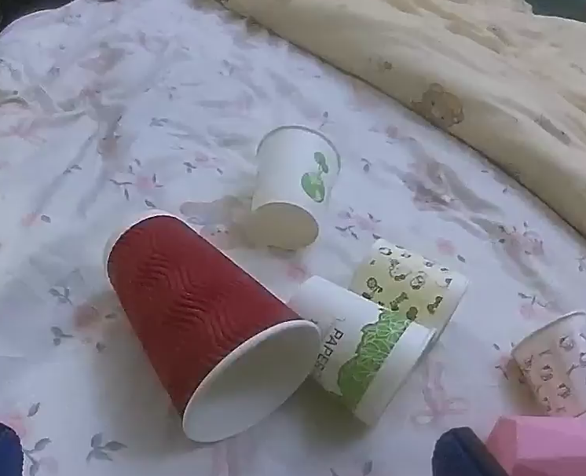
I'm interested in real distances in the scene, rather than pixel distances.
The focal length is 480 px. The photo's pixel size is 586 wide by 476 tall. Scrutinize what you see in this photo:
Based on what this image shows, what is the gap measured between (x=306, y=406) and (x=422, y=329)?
0.084 metres

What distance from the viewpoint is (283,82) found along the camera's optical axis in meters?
0.560

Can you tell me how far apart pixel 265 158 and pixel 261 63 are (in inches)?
10.23

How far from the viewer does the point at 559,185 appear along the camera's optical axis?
19.33 inches

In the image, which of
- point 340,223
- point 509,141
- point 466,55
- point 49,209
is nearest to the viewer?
point 49,209

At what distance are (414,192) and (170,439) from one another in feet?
1.125

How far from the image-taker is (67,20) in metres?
0.534

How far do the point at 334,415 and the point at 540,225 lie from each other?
338 mm

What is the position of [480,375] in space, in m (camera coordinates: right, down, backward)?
(0.143, 0.098, -0.333)

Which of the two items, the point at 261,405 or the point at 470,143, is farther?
the point at 470,143

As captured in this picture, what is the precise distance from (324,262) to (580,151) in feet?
1.302

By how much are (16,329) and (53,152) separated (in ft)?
0.581

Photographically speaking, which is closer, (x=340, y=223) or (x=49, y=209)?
(x=49, y=209)

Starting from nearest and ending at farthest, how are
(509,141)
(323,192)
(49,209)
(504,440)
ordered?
(504,440), (49,209), (323,192), (509,141)

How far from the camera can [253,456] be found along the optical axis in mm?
248

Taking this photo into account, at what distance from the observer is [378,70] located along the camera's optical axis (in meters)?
0.585

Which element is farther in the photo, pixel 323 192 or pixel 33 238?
pixel 323 192

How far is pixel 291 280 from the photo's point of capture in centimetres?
35.3

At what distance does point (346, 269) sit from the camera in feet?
1.232

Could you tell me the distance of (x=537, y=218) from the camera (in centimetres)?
48.8

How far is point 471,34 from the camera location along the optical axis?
2.495ft

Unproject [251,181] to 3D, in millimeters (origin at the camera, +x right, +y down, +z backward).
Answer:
(-35, -49, -418)

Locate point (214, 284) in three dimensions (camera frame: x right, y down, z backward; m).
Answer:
(-0.038, 0.023, -0.235)
